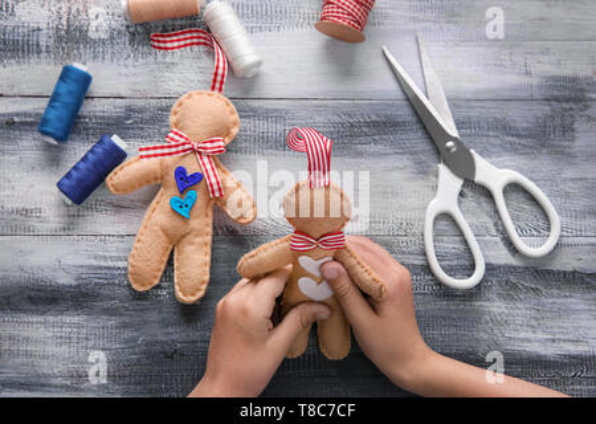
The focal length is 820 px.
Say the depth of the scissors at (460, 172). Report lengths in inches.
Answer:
24.1
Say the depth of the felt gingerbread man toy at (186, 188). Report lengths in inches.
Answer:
23.2
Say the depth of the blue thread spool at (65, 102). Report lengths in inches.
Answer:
23.8
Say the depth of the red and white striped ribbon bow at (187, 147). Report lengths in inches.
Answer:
23.1
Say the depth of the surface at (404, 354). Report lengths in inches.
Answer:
23.1
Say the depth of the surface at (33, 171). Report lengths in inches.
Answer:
24.4
